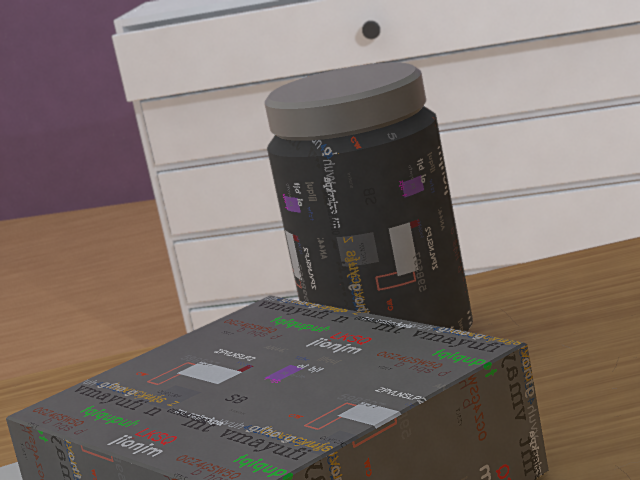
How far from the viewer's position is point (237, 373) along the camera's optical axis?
0.507 m

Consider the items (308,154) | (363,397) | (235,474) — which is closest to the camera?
(235,474)

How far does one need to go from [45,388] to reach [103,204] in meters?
3.199

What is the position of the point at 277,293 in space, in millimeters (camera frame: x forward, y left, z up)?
(2492, 68, -86)

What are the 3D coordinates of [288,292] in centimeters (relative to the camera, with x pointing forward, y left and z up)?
(248.8, 5.1, -8.4)

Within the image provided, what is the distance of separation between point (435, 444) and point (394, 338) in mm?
57

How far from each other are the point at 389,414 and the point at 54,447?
113 mm

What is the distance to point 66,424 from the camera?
49.3 centimetres

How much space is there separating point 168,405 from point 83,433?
2.8 centimetres

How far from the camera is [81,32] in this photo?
3.704m

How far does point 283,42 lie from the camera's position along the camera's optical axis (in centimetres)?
228.8

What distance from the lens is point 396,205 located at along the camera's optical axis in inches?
22.98

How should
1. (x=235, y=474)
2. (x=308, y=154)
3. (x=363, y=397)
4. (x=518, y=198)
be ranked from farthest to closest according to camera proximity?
(x=518, y=198) → (x=308, y=154) → (x=363, y=397) → (x=235, y=474)

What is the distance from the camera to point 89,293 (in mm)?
3143

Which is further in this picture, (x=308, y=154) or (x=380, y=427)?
(x=308, y=154)

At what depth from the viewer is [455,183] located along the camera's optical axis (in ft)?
7.746

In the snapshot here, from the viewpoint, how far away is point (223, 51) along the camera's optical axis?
2.311 meters

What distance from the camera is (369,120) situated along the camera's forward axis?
57.6cm

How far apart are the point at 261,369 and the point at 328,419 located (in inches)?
2.20

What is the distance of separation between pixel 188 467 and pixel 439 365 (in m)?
0.087

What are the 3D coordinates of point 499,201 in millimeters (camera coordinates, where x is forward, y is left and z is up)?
(2356, -273, 58)

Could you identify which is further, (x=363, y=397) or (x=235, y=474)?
(x=363, y=397)

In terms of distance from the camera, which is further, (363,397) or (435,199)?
(435,199)
